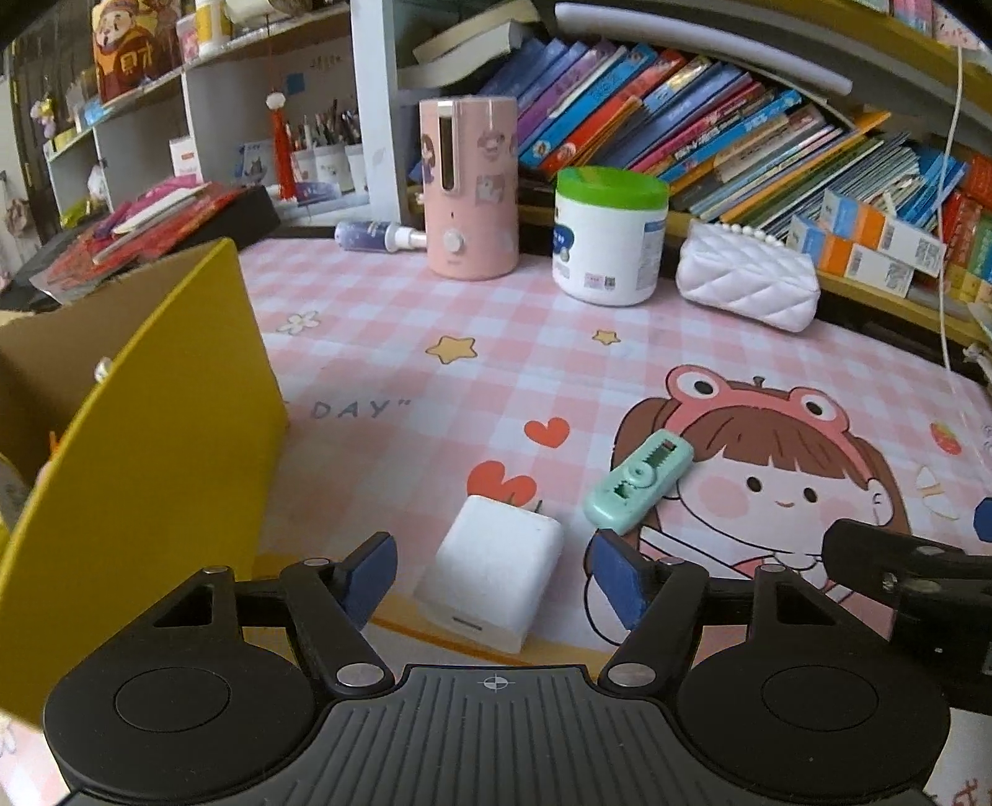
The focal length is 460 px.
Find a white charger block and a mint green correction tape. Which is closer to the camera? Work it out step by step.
White charger block: pixel (493, 580), depth ~ 16.2 cm
Mint green correction tape: pixel (639, 490), depth ~ 20.5 cm
Comparison: 16.2 < 20.5
Closer to the camera: white charger block
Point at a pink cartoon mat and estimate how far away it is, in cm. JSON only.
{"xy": [434, 323], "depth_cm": 34.5}
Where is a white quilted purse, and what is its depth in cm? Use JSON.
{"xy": [744, 283], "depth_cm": 32.2}
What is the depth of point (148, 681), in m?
0.047
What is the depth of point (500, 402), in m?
0.275
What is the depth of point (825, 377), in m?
0.299
